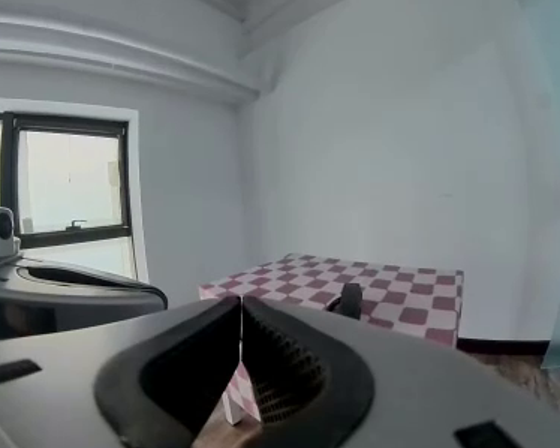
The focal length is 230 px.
**Question:** Which object lies further away from the lens, pixel (433, 134) or pixel (125, 213)?
**Answer:** Pixel (125, 213)

**Question:** Tell me the depth offset from pixel (36, 192) to pixel (271, 80).
**Answer:** About 2.5 ft

**Question:** Ranking pixel (334, 228) and pixel (157, 295) by distance from the camera, which comes out farther?
**Answer:** Pixel (334, 228)

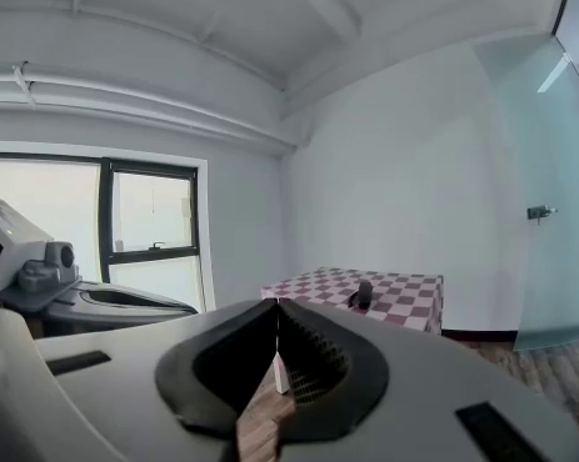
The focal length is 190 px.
**Question:** Which object lies further away from the lens, pixel (211, 51) or pixel (395, 54)?
**Answer:** Pixel (211, 51)

**Question:** Tell me the depth offset from pixel (231, 269) to pixel (268, 230).
**Answer:** About 1.2 ft

**Question:** Ranking pixel (304, 250) and pixel (390, 155) by distance from the camera, which comes out farther?
**Answer:** Pixel (304, 250)

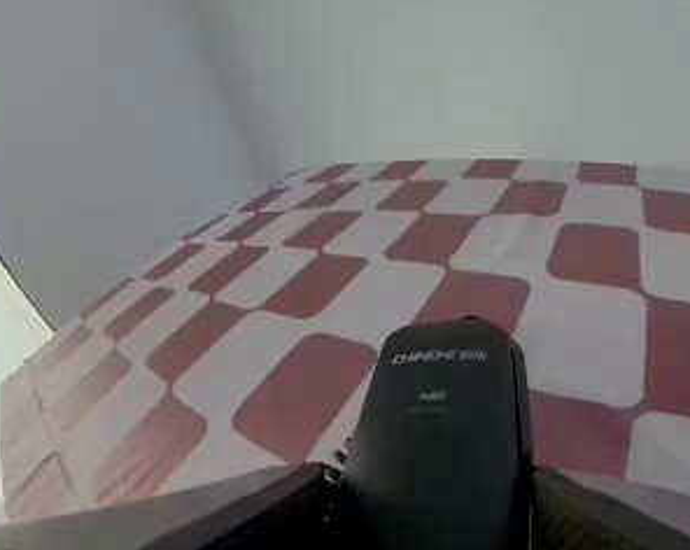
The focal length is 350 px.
**Question:** Which object lies further away from the lens, pixel (92, 276) or pixel (416, 108)?
**Answer:** Pixel (92, 276)

**Question:** Tell me the depth offset from pixel (220, 530) to pixel (679, 364).
**Answer:** About 0.2 ft

**Question:** Ranking pixel (474, 411) and pixel (180, 185) by distance from the camera, which comes out farther?
**Answer:** Pixel (180, 185)

